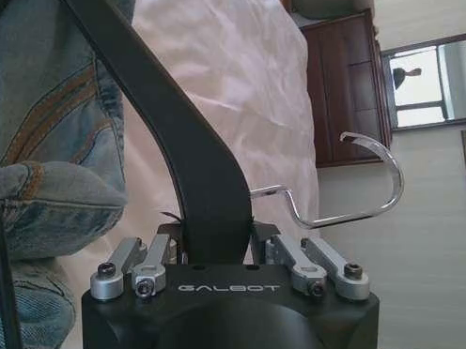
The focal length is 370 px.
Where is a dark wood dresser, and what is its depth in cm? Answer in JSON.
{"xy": [346, 82], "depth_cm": 279.1}
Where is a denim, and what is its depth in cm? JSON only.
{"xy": [54, 98], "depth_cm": 34.6}
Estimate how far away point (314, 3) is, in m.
2.969
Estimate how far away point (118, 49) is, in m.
0.192
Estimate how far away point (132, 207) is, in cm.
44.7
